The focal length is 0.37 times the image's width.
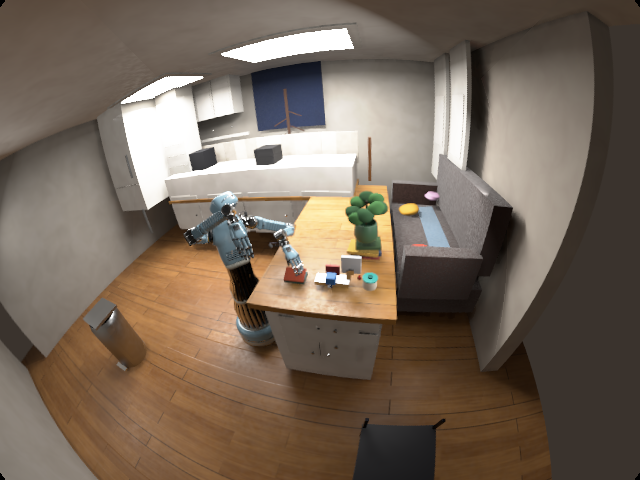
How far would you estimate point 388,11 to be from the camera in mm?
1093

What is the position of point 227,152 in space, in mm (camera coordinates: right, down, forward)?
(-1490, -1410, 3470)

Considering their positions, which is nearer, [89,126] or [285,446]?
[285,446]

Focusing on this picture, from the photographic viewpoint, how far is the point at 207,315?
2575 mm

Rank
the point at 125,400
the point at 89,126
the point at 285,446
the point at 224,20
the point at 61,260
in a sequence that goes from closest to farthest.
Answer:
the point at 224,20 → the point at 285,446 → the point at 125,400 → the point at 61,260 → the point at 89,126

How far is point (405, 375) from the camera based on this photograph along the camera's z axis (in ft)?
5.916

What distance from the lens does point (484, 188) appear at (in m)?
1.643

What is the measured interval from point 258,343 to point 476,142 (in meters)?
3.132

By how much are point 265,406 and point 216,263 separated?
241.0cm

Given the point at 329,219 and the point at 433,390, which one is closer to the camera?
the point at 433,390

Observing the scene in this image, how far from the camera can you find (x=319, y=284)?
1.509 m

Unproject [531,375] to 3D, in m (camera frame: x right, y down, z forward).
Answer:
(2.092, 1.340, 1.414)

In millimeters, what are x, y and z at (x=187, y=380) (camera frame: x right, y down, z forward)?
(-1308, 1387, 1815)

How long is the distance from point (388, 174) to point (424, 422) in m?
3.544

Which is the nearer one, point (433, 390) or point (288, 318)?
point (288, 318)

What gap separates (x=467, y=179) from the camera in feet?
6.088

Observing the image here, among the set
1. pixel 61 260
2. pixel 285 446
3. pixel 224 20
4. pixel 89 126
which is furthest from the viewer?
pixel 89 126

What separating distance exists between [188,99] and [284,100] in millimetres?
1578

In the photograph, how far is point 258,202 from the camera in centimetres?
305.7

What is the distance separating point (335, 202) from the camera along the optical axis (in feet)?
8.704

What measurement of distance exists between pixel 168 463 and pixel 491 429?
2694 mm

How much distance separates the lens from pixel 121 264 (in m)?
3.395

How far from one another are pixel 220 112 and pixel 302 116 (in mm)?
1383
